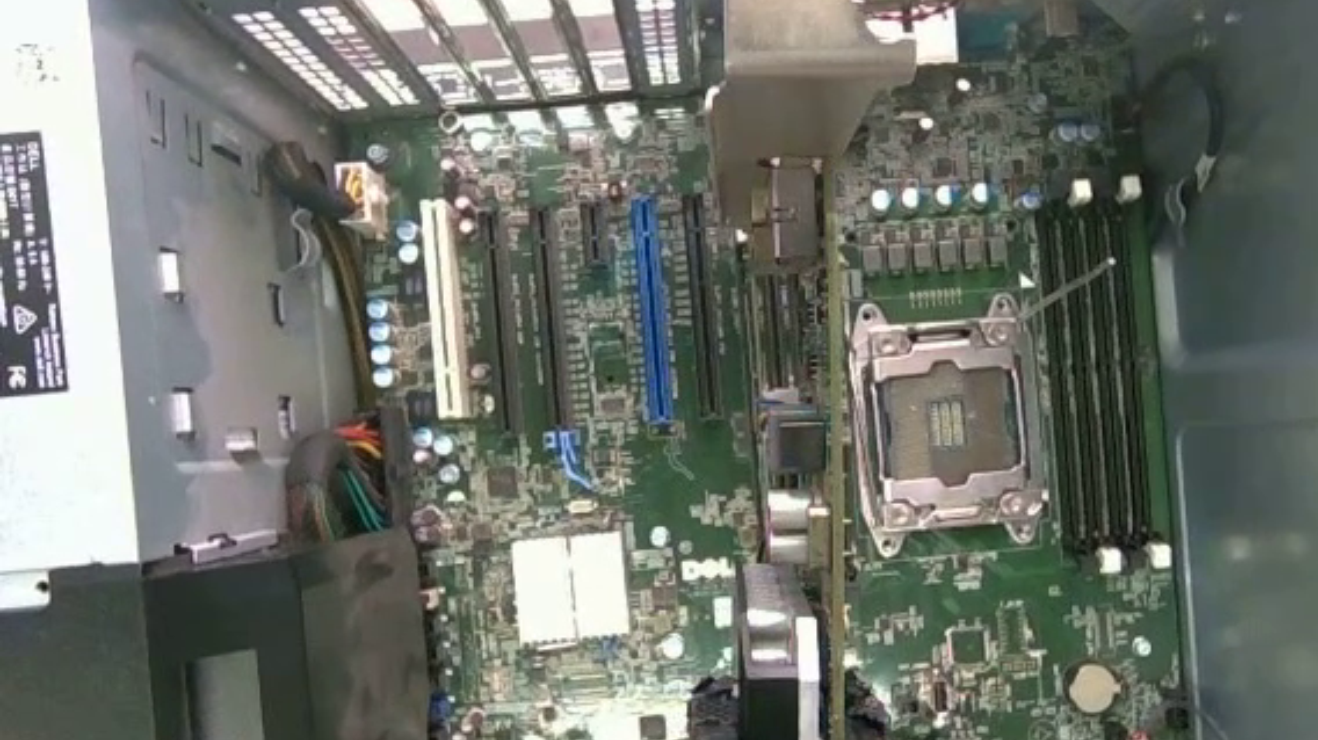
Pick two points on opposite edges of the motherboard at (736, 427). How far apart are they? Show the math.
Actual size: about 30.4 cm
Edges: (415, 460), (1156, 384)
Apparent size = sqrt((1156 - 415)^2 + (460 - 384)^2) = 745 px
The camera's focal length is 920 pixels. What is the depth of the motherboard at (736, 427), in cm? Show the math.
Distance from the camera = focal length * actual size / apparent size = 920 * 30.4 / 745 = 37.5 cm
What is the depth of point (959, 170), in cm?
37.5
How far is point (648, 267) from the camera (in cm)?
36.9
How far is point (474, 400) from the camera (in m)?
0.369
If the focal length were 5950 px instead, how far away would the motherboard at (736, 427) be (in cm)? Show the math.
Distance from the camera = focal length * actual size / apparent size = 5950 * 30.4 / 745 = 242.8 cm
